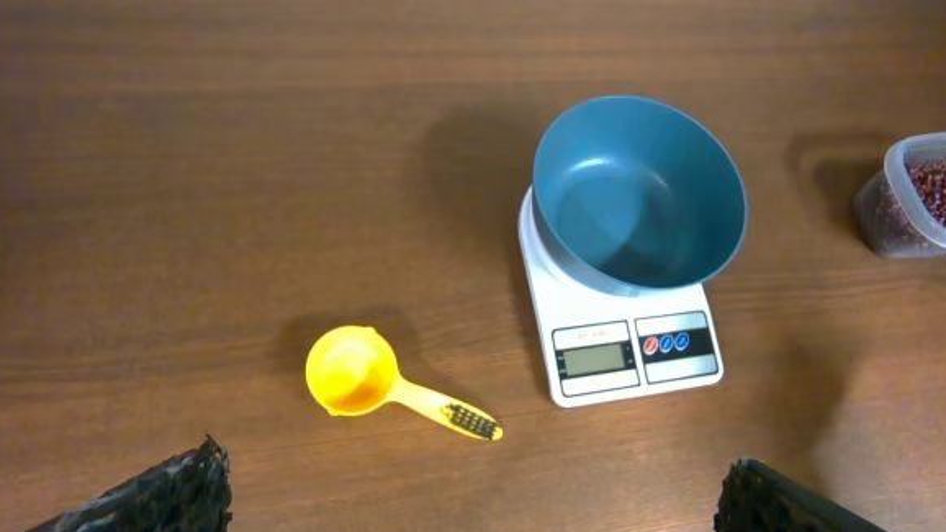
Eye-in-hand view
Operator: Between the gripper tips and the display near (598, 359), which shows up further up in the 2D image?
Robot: The display near (598, 359).
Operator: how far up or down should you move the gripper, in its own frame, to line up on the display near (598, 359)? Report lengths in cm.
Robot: Down by 16.6 centimetres.
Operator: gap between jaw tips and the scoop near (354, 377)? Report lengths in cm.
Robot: 32.9 centimetres.
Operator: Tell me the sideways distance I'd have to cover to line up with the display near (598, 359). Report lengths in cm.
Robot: Right by 9.3 centimetres.
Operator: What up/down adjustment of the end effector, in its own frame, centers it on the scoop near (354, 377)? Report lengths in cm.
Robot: Down by 16.4 centimetres.
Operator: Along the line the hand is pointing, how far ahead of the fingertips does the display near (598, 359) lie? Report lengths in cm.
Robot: 29.8 centimetres.
